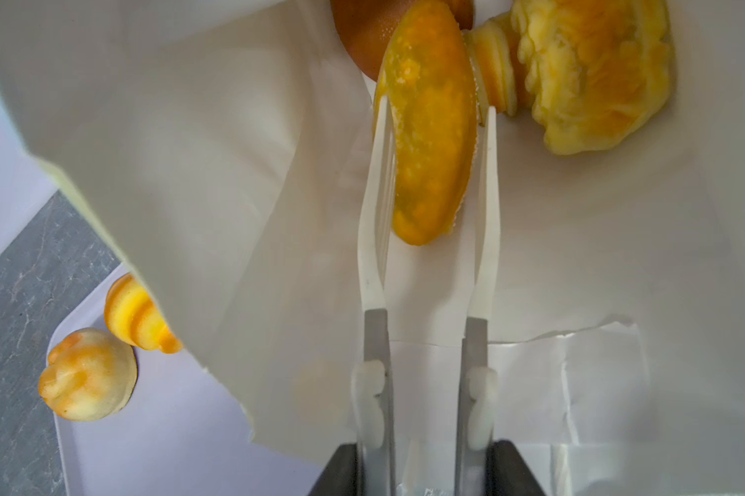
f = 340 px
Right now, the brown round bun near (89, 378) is 354 millimetres from the gripper tips.
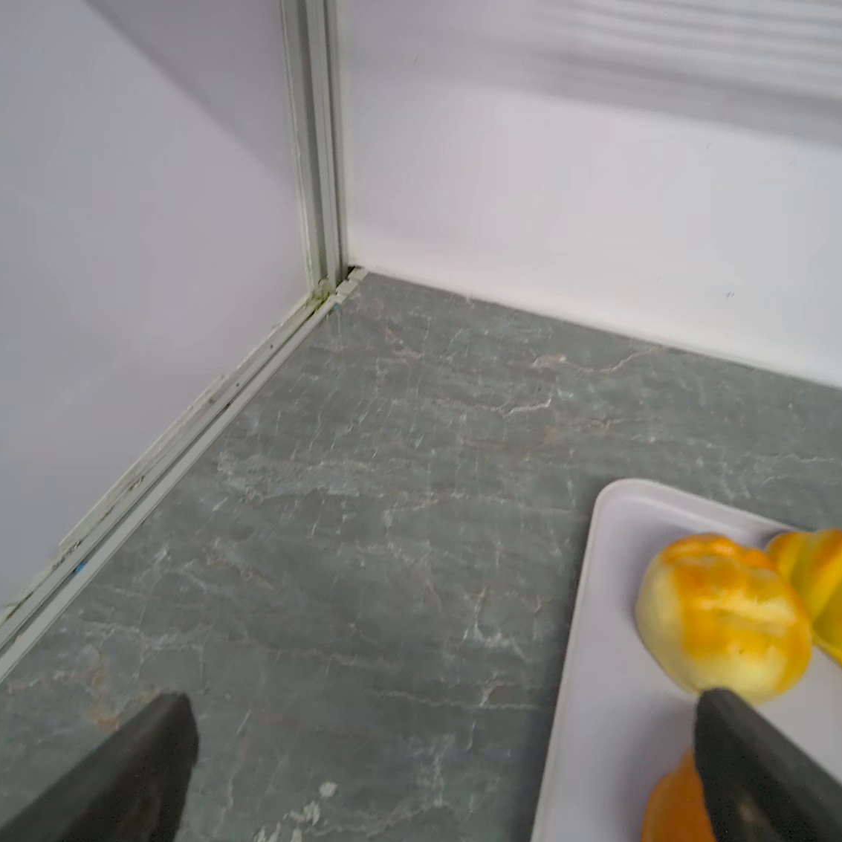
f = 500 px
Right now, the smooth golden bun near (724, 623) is 195 millimetres from the gripper tips.
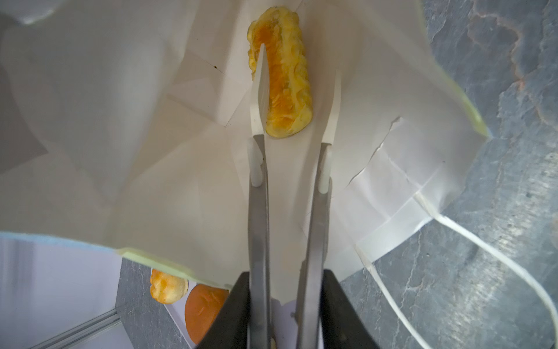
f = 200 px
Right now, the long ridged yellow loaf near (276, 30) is 187 millimetres from the gripper tips.
